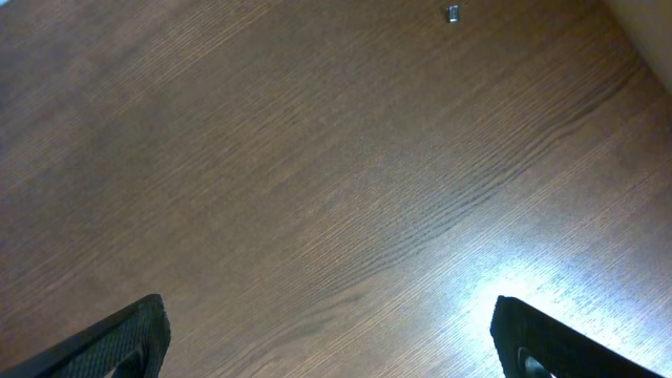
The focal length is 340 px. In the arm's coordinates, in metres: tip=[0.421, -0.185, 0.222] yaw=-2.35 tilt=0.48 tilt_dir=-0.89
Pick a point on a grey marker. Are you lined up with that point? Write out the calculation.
Grey marker: pixel (454, 20)
Where the gripper would land: (320, 235)
Gap right in the image ~ 0.131 m
Gap up in the image ~ 0.216 m
Image right, in the arm's axes = (cos(yaw), sin(yaw)) = (cos(-2.35), sin(-2.35)) = (-0.703, -0.711)
Image up, in the arm's axes = (-sin(yaw), cos(yaw)) = (0.711, -0.703)
Move = gap right * image right + gap up * image up = 0.131 * (-0.703, -0.711) + 0.216 * (0.711, -0.703) = (0.061, -0.245) m
New position = tip + move = (0.421, -0.185) + (0.061, -0.245) = (0.482, -0.430) m
Length of the move = sqrt(0.061**2 + (-0.245)**2) = 0.252 m
Lined up (within 0.02 m)? 0.252 >= 0.02, so no
